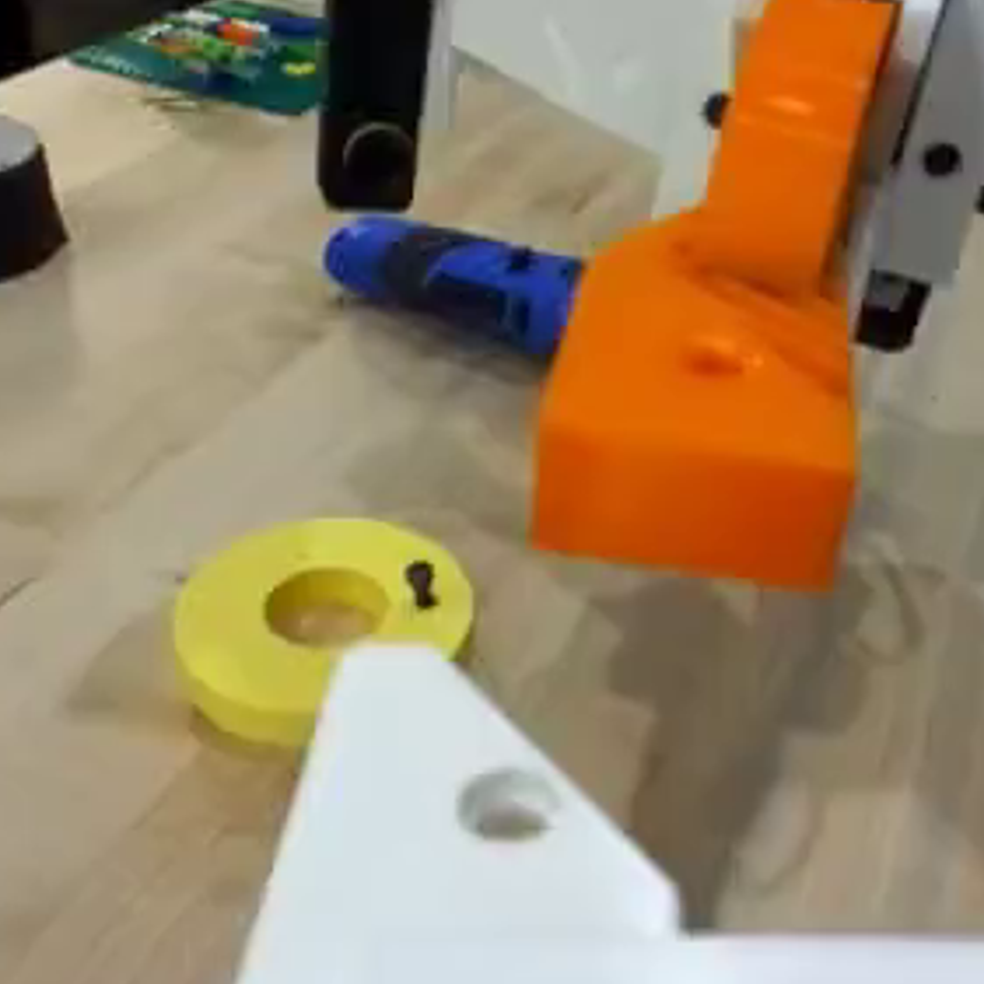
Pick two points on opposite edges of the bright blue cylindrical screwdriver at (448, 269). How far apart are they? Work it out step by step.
Actual span: about 4.0 cm
Opposite edges: (432, 317), (462, 231)
Span in the image = sqrt((462 - 432)^2 + (317 - 231)^2) = 91 px
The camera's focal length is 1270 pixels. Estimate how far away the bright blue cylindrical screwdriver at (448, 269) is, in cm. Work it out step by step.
Depth = focal length * actual span / span in the image = 1270 * 4.0 / 91 = 55.8 cm
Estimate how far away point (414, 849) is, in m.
0.121
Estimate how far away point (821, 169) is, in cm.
18.5
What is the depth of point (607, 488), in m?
0.154
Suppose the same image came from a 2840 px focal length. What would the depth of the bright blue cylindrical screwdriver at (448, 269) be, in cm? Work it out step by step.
Depth = focal length * actual span / span in the image = 2840 * 4.0 / 91 = 124.8 cm
